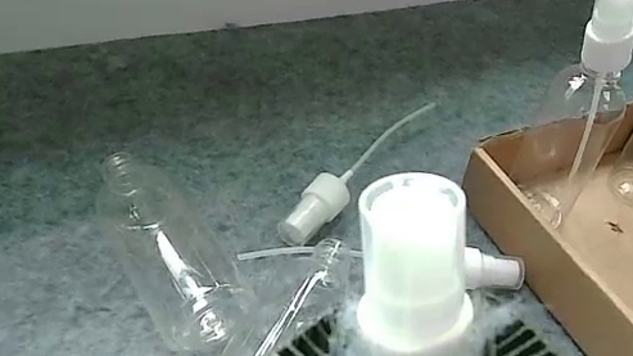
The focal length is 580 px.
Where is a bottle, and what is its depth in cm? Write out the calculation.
Pixel: (557, 160)
Opposite edges: (555, 80), (624, 112)
Span in pixels = √((624 − 555)² + (112 − 80)²) = 76 px
True span ≈ 4.0 cm
Distance from the camera = focal length × true span / span in pixels = 580 × 4.0 / 76 = 30.5 cm
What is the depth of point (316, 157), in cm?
36.6
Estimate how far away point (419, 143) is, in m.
0.394
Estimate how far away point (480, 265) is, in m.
0.304
